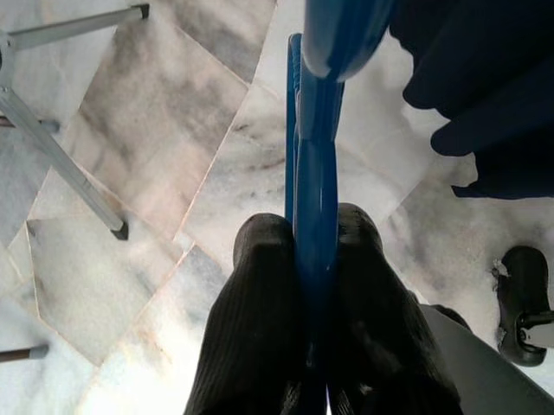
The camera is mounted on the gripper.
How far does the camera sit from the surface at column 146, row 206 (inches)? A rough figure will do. approximately 27in
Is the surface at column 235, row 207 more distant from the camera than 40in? nope
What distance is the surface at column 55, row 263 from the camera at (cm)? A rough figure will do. approximately 72cm
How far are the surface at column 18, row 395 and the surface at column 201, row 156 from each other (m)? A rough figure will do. approximately 0.65m
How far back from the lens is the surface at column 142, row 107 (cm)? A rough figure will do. approximately 69cm
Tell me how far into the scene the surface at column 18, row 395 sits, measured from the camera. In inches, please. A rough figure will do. approximately 29in
